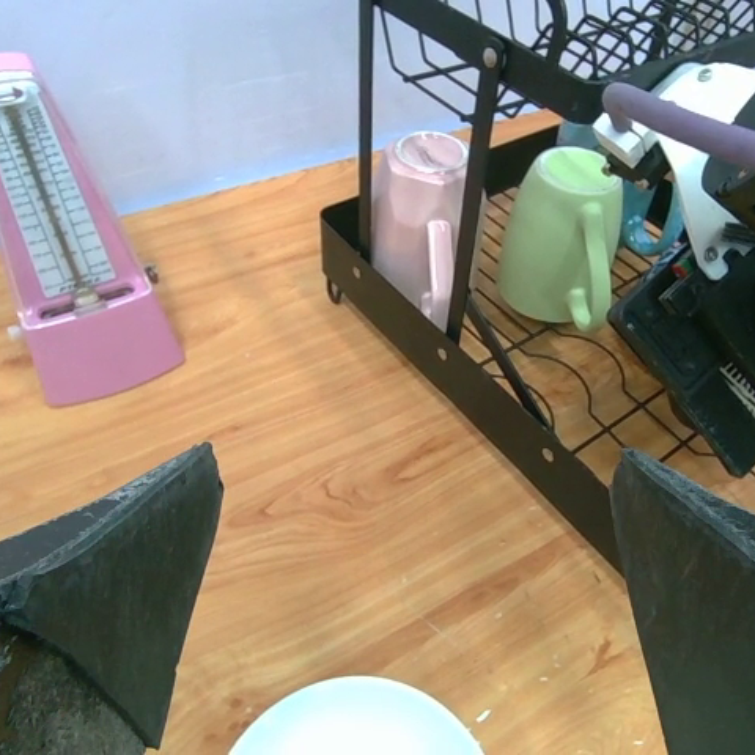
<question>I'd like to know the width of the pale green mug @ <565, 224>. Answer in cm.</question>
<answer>About 7.9 centimeters.</answer>
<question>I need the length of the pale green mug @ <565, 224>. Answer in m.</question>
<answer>around 0.120 meters</answer>
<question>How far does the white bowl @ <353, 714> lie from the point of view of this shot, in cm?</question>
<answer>Around 29.8 centimeters.</answer>
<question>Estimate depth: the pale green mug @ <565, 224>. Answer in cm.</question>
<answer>About 44.7 centimeters.</answer>
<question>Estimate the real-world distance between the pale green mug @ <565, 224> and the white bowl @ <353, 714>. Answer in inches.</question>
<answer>I'd say 12.5 inches.</answer>
